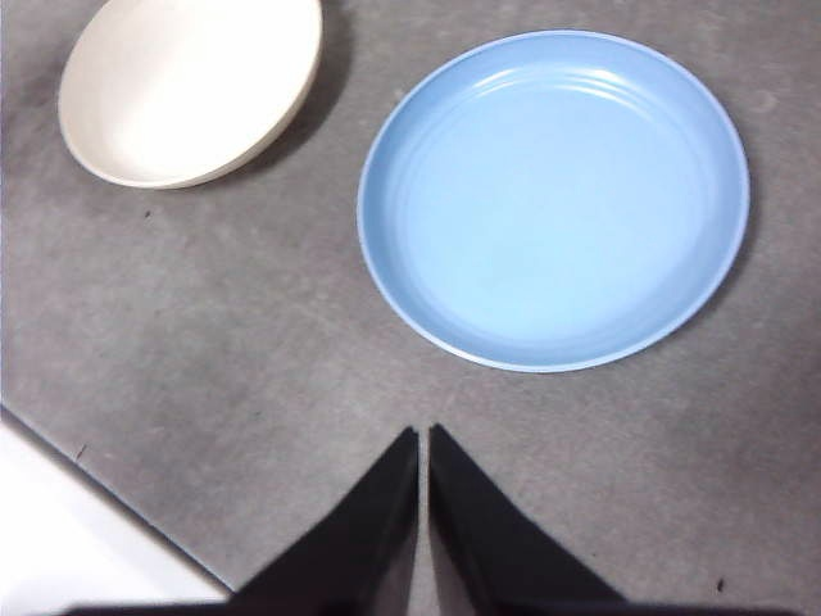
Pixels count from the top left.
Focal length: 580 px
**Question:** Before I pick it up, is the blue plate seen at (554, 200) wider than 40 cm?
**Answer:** No

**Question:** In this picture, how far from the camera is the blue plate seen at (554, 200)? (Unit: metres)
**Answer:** Approx. 0.324 m

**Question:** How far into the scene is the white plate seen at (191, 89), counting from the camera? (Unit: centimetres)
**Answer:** Approx. 41.4 cm

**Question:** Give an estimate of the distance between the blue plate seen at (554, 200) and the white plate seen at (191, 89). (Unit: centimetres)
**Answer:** Approx. 27.2 cm

